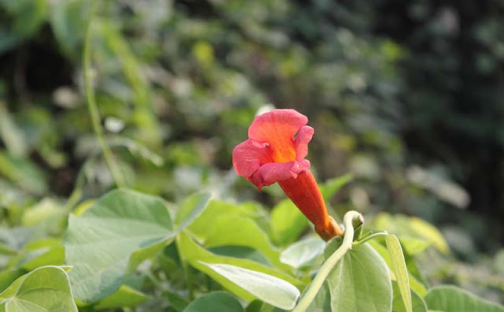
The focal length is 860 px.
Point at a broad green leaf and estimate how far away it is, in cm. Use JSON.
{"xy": [209, 257], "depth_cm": 43.1}
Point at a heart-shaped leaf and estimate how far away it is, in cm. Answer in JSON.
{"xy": [113, 241], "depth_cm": 44.9}
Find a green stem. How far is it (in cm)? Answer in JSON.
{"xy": [370, 238], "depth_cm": 38.8}
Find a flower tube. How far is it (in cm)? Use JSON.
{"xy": [285, 163], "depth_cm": 40.6}
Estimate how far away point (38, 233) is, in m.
0.56
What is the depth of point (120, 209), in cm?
47.1
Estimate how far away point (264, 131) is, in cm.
41.5
